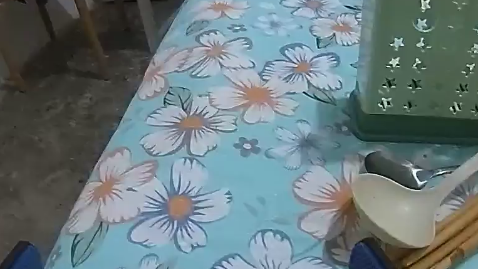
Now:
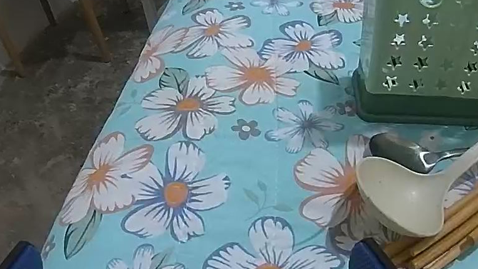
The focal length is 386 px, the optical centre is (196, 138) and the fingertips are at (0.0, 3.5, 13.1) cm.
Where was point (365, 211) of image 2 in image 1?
[360, 224]
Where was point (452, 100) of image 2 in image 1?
[444, 120]
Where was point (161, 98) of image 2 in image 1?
[166, 115]
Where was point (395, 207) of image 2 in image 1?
[389, 220]
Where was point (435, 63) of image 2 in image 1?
[428, 84]
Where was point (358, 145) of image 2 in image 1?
[354, 163]
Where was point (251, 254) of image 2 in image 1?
[251, 264]
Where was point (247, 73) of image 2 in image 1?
[248, 93]
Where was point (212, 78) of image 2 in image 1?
[215, 97]
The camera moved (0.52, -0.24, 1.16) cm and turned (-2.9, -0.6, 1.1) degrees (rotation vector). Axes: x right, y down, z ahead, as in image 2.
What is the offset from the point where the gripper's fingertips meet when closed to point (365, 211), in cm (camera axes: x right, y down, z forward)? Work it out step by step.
In image 1: (360, 224)
Lens distortion: too large to triangulate
Depth by eye ≈ 20.4 cm
Right of the camera ≈ 9.7 cm
Down from the camera ≈ 4.2 cm
From the fingertips = (right, down, depth) - fingertips = (9.7, 4.2, 20.4) - (0.0, 3.5, 13.1) = (9.7, 0.7, 7.3) cm
Would closing now pinch that exact spot? no
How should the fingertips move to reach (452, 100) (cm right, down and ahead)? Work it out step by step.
In image 1: (444, 120)
Lens distortion: too large to triangulate
Depth by eye ≈ 22.5 cm
Right of the camera ≈ 17.8 cm
Down from the camera ≈ -2.6 cm
From the fingertips = (right, down, depth) - fingertips = (17.8, -2.6, 22.5) - (0.0, 3.5, 13.1) = (17.8, -6.1, 9.4) cm
Would closing now pinch that exact spot? no
